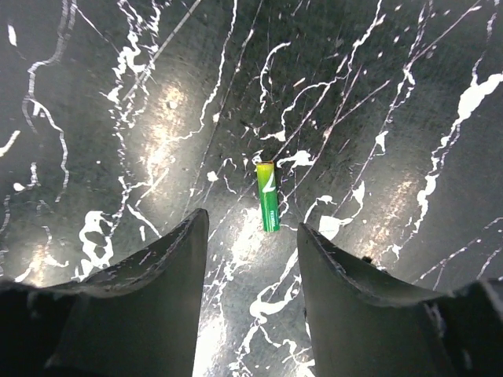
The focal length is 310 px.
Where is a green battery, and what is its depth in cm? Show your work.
Pixel: (268, 192)
Edge pixels: (264, 162), (272, 231)
Span in the image = √((272 − 264)² + (231 − 162)²) = 69 px
Actual span ≈ 4.2 cm
Distance = focal length × actual span ÷ span in the image = 310 × 4.2 ÷ 69 = 18.9 cm
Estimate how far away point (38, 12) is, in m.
0.174
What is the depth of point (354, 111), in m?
0.173
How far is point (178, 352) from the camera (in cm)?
9.2
